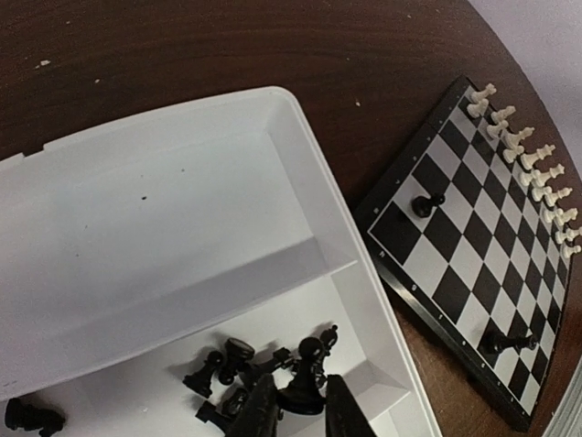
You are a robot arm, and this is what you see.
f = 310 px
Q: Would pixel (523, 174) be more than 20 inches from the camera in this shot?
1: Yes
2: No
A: 2
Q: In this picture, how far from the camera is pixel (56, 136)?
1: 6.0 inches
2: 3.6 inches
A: 1
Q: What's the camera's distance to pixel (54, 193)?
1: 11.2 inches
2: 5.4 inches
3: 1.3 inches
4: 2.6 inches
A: 2
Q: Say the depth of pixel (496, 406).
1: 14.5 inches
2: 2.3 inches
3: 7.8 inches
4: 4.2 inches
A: 3
